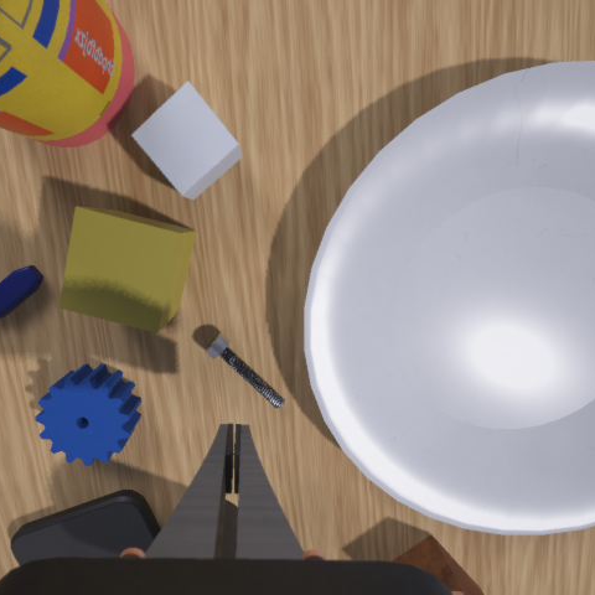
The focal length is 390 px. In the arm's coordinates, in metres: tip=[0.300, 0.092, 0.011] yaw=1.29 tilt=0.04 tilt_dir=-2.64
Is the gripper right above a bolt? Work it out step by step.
Bolt: pixel (242, 368)
Going straight down, the gripper lands at: (240, 390)
Error right in the picture ≈ 0.001 m
Error up in the picture ≈ 0.013 m
Picture right, in the arm's axes = (cos(yaw), sin(yaw)) = (cos(1.29), sin(1.29)) = (0.277, 0.961)
Picture up, in the arm's axes = (-sin(yaw), cos(yaw)) = (-0.961, 0.277)
Move = error right × picture right + error up × picture up = 0.001 × (0.277, 0.961) + 0.013 × (-0.961, 0.277) = (-0.012, 0.005) m
Goal = tip + move = (0.300, 0.092) + (-0.012, 0.005) = (0.288, 0.097) m
Length of the move = √((-0.012)² + 0.005²) = 0.013 m
Lined up (within 0.02 m)? 0.013 < 0.02, so yes
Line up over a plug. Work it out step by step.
Plug: pixel (9, 294)
Going straight down, the gripper lands at: (240, 390)
Error right in the picture ≈ -0.101 m
Error up in the picture ≈ 0.046 m
Picture right, in the arm's axes = (cos(yaw), sin(yaw)) = (cos(1.29), sin(1.29)) = (0.277, 0.961)
Picture up, in the arm's axes = (-sin(yaw), cos(yaw)) = (-0.961, 0.277)
Move = error right × picture right + error up × picture up = -0.101 × (0.277, 0.961) + 0.046 × (-0.961, 0.277) = (-0.072, -0.084) m
Goal = tip + move = (0.300, 0.092) + (-0.072, -0.084) = (0.228, 0.008) m
Length of the move = √((-0.072)² + (-0.084)²) = 0.111 m
Lined up before moving (within 0.02 m)? 0.111 ≥ 0.02, so no
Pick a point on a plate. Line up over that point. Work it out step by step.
Plate: pixel (492, 305)
Going straight down, the gripper lands at: (240, 390)
Error right in the picture ≈ 0.109 m
Error up in the picture ≈ 0.042 m
Picture right, in the arm's axes = (cos(yaw), sin(yaw)) = (cos(1.29), sin(1.29)) = (0.277, 0.961)
Picture up, in the arm's axes = (-sin(yaw), cos(yaw)) = (-0.961, 0.277)
Move = error right × picture right + error up × picture up = 0.109 × (0.277, 0.961) + 0.042 × (-0.961, 0.277) = (-0.010, 0.116) m
Goal = tip + move = (0.300, 0.092) + (-0.010, 0.116) = (0.290, 0.208) m
Length of the move = √((-0.010)² + 0.116²) = 0.116 m
Lined up before moving (within 0.02 m)? 0.116 ≥ 0.02, so no
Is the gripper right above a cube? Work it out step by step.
Cube: pixel (125, 268)
Going straight down, the gripper lands at: (240, 390)
Error right in the picture ≈ -0.038 m
Error up in the picture ≈ 0.061 m
Picture right, in the arm's axes = (cos(yaw), sin(yaw)) = (cos(1.29), sin(1.29)) = (0.277, 0.961)
Picture up, in the arm's axes = (-sin(yaw), cos(yaw)) = (-0.961, 0.277)
Move = error right × picture right + error up × picture up = -0.038 × (0.277, 0.961) + 0.061 × (-0.961, 0.277) = (-0.069, -0.020) m
Goal = tip + move = (0.300, 0.092) + (-0.069, -0.020) = (0.231, 0.072) m
Length of the move = √((-0.069)² + (-0.020)²) = 0.072 m
Lined up (within 0.02 m)? 0.072 ≥ 0.02, so no
